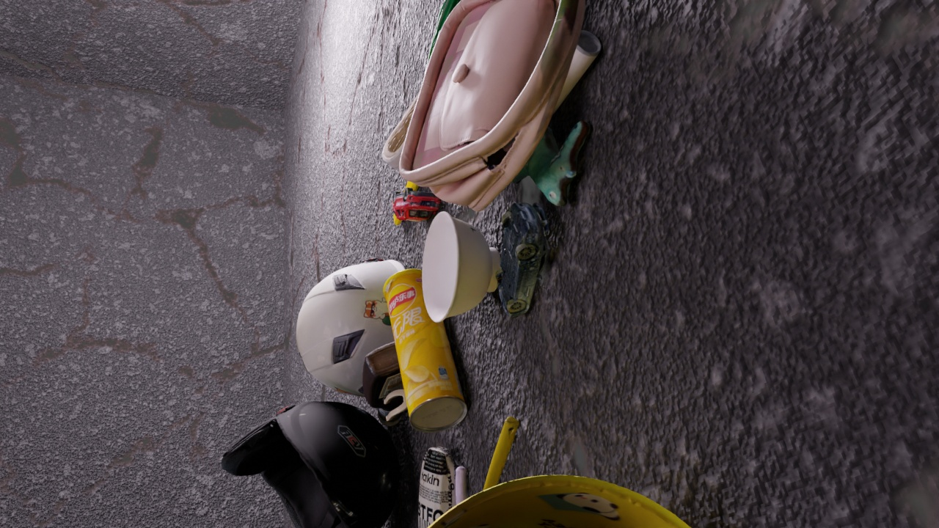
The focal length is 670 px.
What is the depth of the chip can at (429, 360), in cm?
85.0
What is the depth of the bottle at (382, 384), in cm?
97.1
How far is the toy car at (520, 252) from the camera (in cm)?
63.5
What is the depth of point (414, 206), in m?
0.93
